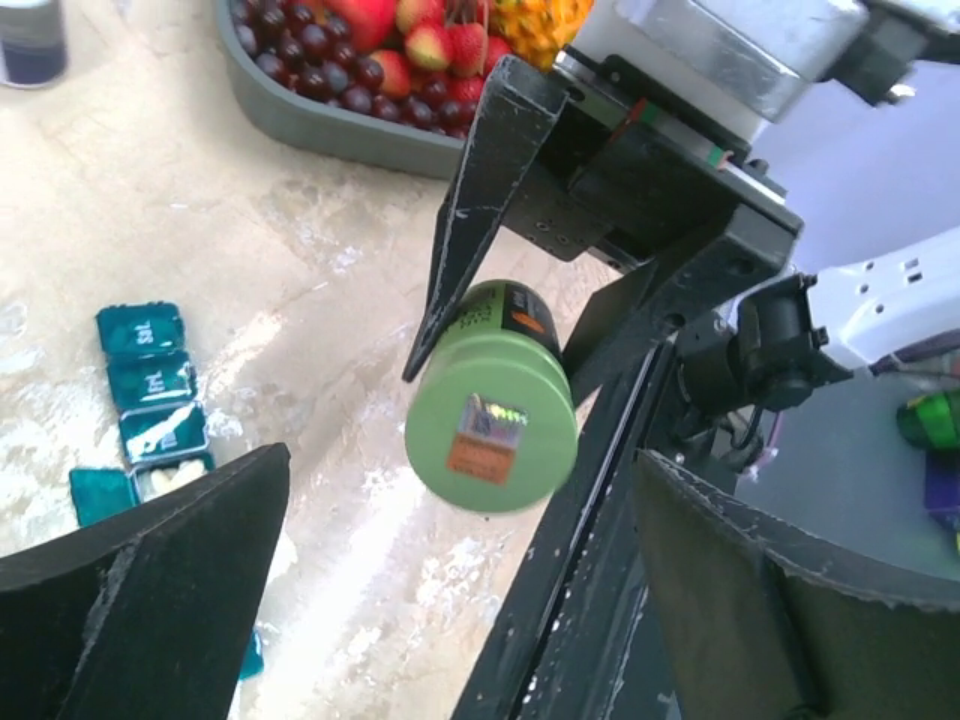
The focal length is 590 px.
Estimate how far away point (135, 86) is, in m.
0.378
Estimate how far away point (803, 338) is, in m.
0.416
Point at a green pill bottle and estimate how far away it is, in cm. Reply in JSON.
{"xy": [491, 419], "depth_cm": 16.6}
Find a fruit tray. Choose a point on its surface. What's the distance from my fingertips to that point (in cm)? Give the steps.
Where the fingertips would meet: at (457, 461), depth ≈ 14.8 cm
Fruit tray: at (302, 123), depth ≈ 38.6 cm
Ahead = object depth - fingertip depth = 38.6 - 14.8 = 23.8 cm
Right of the fingertips ≈ -11.6 cm
Down from the fingertips ≈ -18.5 cm
Straight-line distance = sqrt(ahead^2 + right^2 + down^2) = sqrt(23.8^2 + (-11.6)^2 + (-18.5)^2) = 32.3 cm
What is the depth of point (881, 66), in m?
0.110
